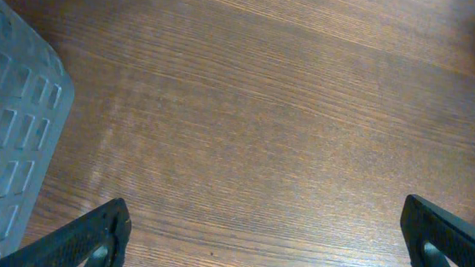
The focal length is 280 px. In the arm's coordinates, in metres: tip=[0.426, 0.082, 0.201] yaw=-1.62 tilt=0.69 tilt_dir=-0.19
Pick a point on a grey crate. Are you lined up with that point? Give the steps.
Grey crate: at (32, 82)
Spot straight below the gripper: (244, 188)
Gap right in the picture: about -0.169 m
Gap up in the picture: about 0.082 m
Picture right, in the arm's axes = (cos(yaw), sin(yaw)) = (cos(-1.62), sin(-1.62)) = (-0.049, -0.999)
Picture up, in the arm's axes = (-sin(yaw), cos(yaw)) = (0.999, -0.049)
Move = gap right * picture right + gap up * picture up = -0.169 * (-0.049, -0.999) + 0.082 * (0.999, -0.049) = (0.090, 0.165) m
Target = tip + move = (0.426, 0.082) + (0.090, 0.165) = (0.516, 0.247) m
Distance to move = sqrt(0.090^2 + 0.165^2) = 0.188 m
Lined up (within 0.02 m)? 0.188 >= 0.02, so no
